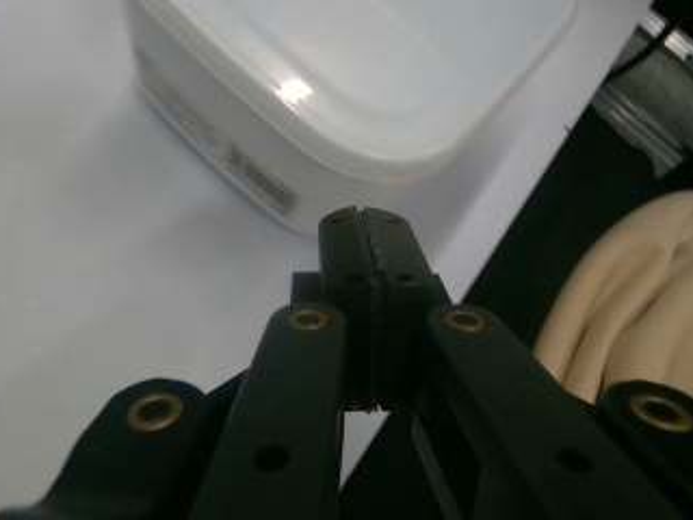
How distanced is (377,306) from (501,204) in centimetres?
14.2

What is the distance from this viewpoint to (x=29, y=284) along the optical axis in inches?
5.23

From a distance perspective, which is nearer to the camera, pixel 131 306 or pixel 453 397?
pixel 453 397

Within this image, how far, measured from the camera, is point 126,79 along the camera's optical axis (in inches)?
6.41

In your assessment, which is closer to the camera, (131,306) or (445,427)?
(445,427)

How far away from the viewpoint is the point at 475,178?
8.18 inches

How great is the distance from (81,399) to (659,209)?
16.41 inches

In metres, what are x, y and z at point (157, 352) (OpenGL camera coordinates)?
(-0.057, -0.027, -0.138)

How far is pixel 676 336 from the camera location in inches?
11.87

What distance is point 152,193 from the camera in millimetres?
153

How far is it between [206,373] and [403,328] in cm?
7.9

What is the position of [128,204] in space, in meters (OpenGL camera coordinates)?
(-0.071, 0.018, -0.150)

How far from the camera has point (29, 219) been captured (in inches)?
5.45

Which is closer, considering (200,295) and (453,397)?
(453,397)

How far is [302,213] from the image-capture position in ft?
0.514

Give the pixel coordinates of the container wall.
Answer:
(302,120)

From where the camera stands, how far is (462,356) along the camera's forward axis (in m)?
0.069

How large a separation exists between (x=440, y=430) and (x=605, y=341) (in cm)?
27.8
